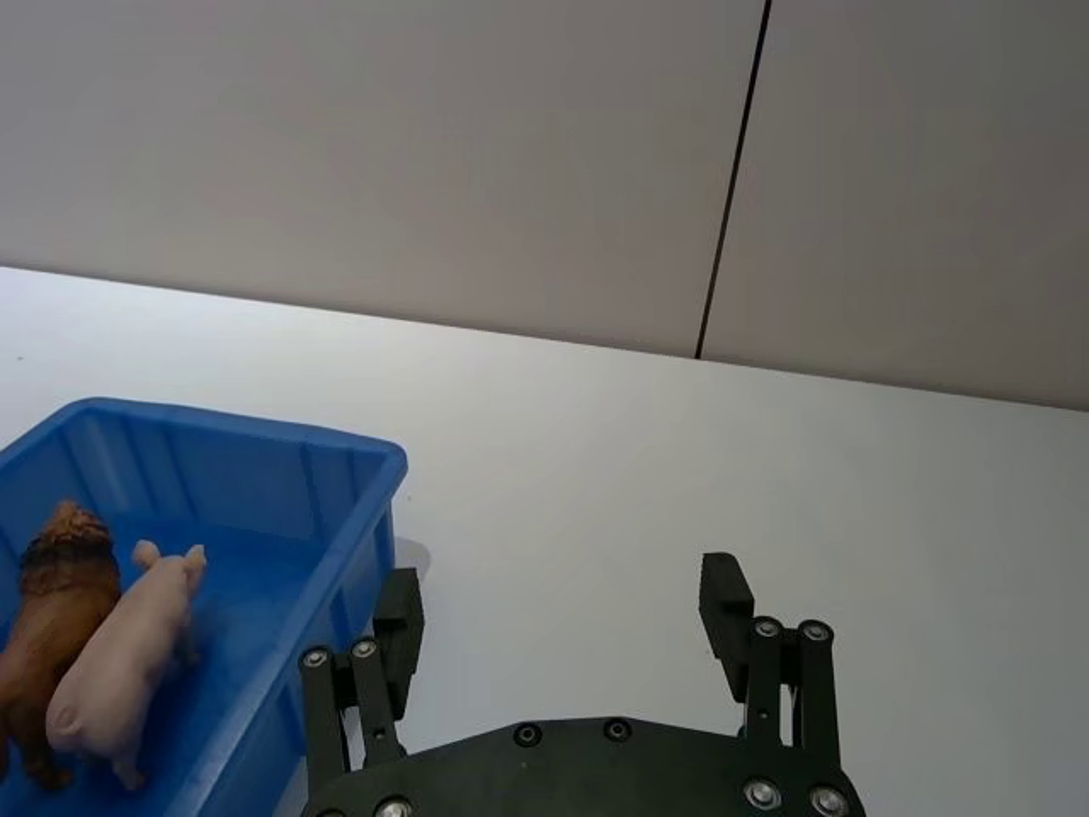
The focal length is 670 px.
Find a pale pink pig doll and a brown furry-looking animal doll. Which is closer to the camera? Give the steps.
Pale pink pig doll: pixel (96, 715), depth: about 22.6 cm
Brown furry-looking animal doll: pixel (70, 577), depth: about 26.0 cm
Comparison: 22.6 < 26.0
Answer: pale pink pig doll
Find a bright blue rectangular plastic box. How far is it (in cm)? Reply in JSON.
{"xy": [285, 502], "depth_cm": 34.1}
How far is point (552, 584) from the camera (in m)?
0.348
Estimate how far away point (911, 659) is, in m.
0.318
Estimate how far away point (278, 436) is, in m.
0.320
